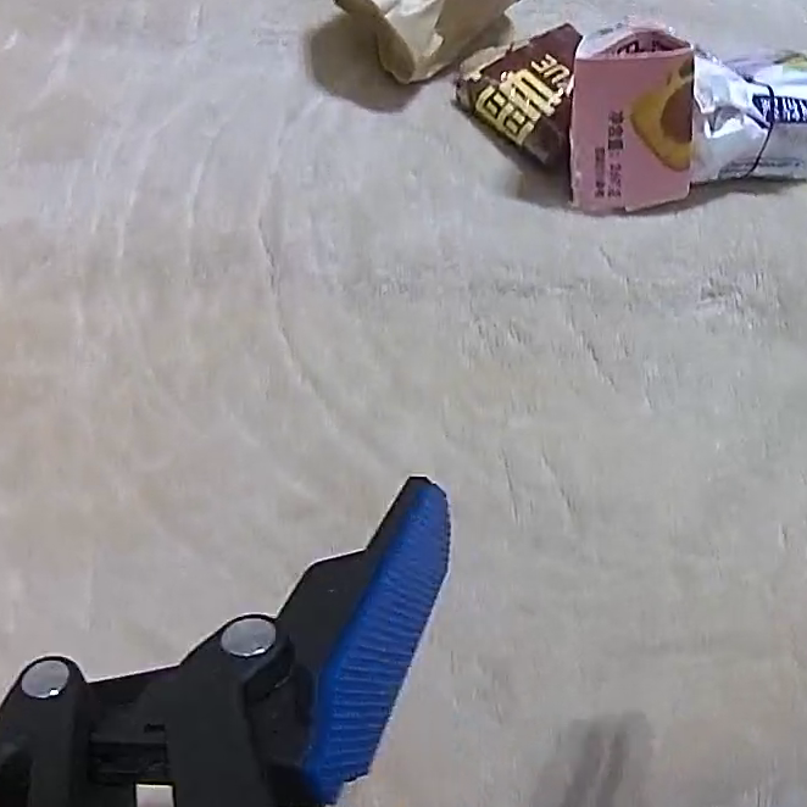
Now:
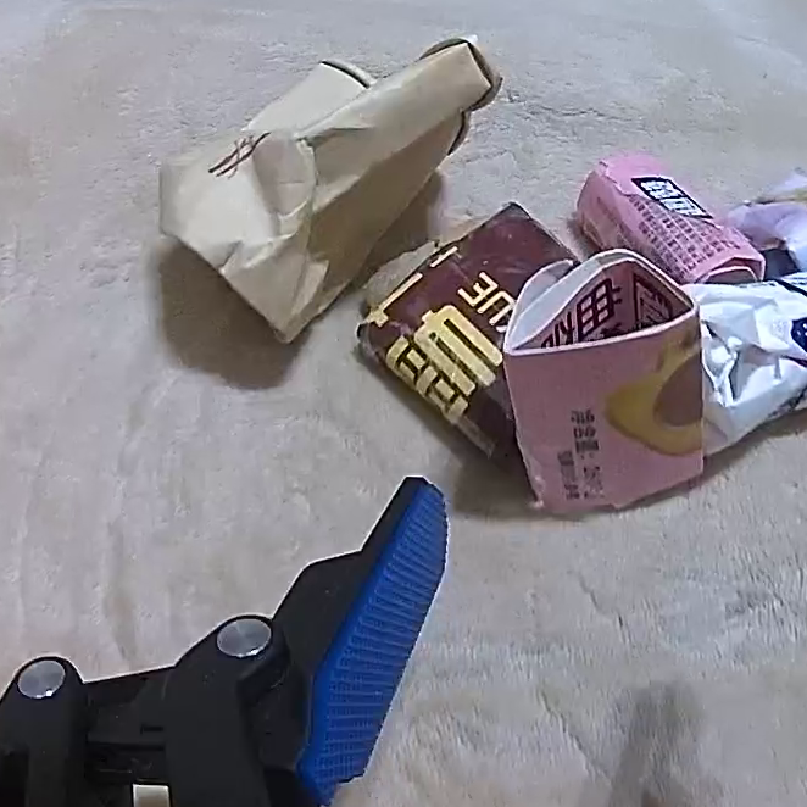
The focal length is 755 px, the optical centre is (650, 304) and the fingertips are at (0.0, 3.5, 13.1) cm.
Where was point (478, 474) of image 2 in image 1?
[533, 179]
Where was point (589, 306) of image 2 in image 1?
[623, 49]
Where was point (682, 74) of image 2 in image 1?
out of view
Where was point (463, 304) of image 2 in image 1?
[534, 70]
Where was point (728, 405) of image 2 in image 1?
[708, 138]
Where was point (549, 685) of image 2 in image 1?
[575, 313]
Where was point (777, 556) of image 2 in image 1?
[739, 262]
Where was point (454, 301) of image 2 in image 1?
[527, 68]
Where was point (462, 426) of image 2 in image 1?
[527, 143]
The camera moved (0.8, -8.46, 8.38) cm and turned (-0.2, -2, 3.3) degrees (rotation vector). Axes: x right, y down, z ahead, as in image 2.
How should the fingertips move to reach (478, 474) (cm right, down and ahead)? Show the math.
Same point in image 1: (533, 179)
Lens distortion: small
Without the rotation = (533, 179) rotated by (0.2, 2, -3.3) degrees = (553, 183)
Disparity in y = 183 - 474 = -291 px
Pixels from centre = 183 - 304 = -121 px
Depth = (focal length * move down - pixels from centre * move ahead) / disparity = (755 * (-8.46) - (-121) * 8.38) / (-291) = (-6387.3 - (-1013.98)) / (-291) = -5373.32 / (-291) = 18.5 cm
Right of the camera: about -4.4 cm
Down from the camera: about 4.3 cm
From the fingertips = (right, down, depth) - fingertips = (-4.4, 4.3, 18.5) - (0.0, 3.5, 13.1) = (-4.4, 0.8, 5.4) cm
Between the fingers? no
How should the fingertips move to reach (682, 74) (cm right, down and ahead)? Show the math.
Same point in image 1: out of view, so can't triangulate
Estimated depth: about 30.9 cm
Right of the camera: about 1.4 cm
Down from the camera: about -9.7 cm
From the fingertips = (right, down, depth) - fingertips = (1.4, -9.7, 30.9) - (0.0, 3.5, 13.1) = (1.4, -13.2, 17.8) cm
Between the fingers? no
